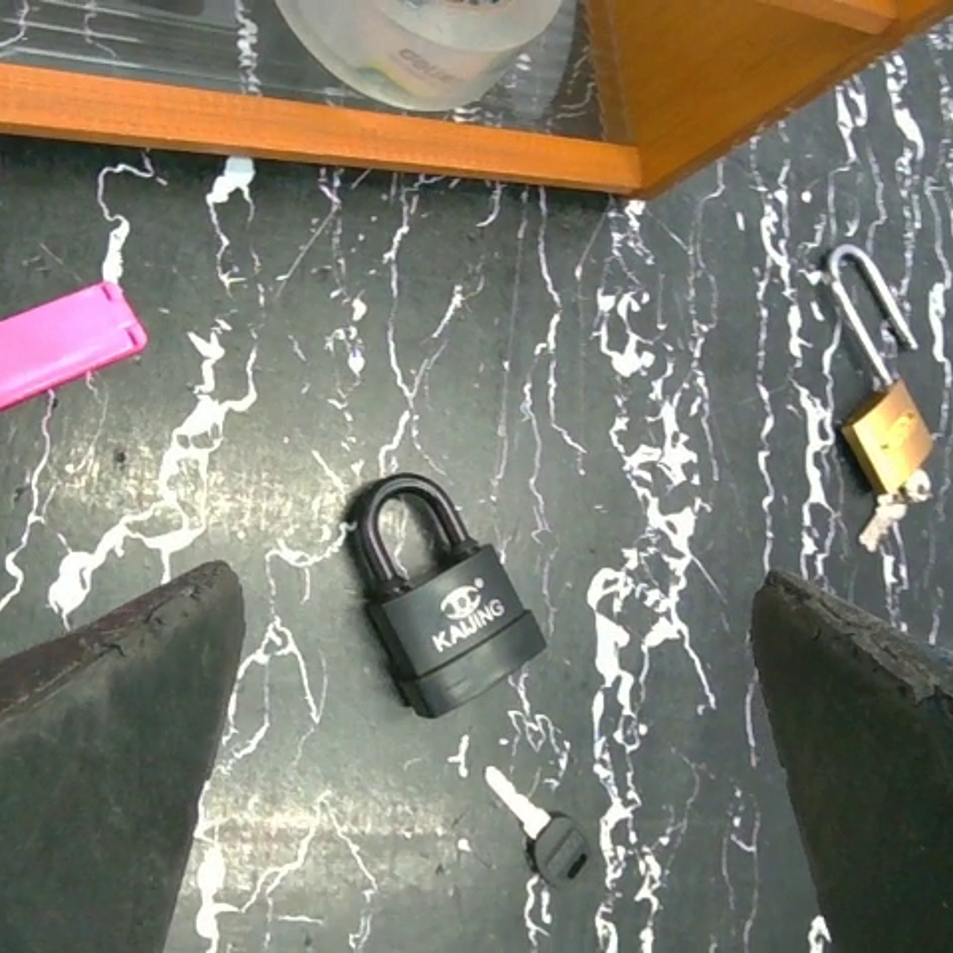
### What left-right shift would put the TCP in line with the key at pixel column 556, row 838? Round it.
2 centimeters right

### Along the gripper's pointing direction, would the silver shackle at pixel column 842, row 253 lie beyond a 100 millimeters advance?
Yes

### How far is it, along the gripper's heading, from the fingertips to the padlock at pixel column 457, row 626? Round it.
Around 8 centimeters

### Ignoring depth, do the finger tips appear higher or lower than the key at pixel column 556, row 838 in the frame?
Higher

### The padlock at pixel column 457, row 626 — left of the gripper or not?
Yes

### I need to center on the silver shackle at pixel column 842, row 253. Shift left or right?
Right

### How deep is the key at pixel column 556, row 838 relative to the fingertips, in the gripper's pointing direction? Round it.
Around 3 centimeters

